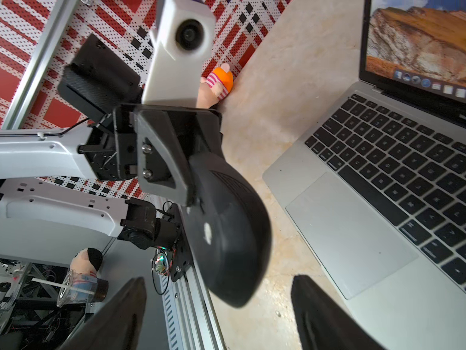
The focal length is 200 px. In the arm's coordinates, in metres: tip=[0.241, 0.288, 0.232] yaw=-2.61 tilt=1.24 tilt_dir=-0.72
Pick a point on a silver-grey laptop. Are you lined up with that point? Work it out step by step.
Silver-grey laptop: pixel (385, 184)
Where the gripper would land if lowered straight down: (218, 293)
Offset right in the image: about 0.087 m
Offset up in the image: about 0.126 m
Image right, in the arm's axes = (cos(yaw), sin(yaw)) = (cos(-2.61), sin(-2.61)) = (-0.862, -0.507)
Image up, in the arm's axes = (-sin(yaw), cos(yaw)) = (0.507, -0.862)
Move = offset right * image right + offset up * image up = 0.087 * (-0.862, -0.507) + 0.126 * (0.507, -0.862) = (-0.011, -0.153) m
New position = tip + move = (0.241, 0.288) + (-0.011, -0.153) = (0.230, 0.135) m
Distance to move = sqrt((-0.011)^2 + (-0.153)^2) = 0.153 m
Lined up (within 0.02 m)? 0.153 >= 0.02, so no
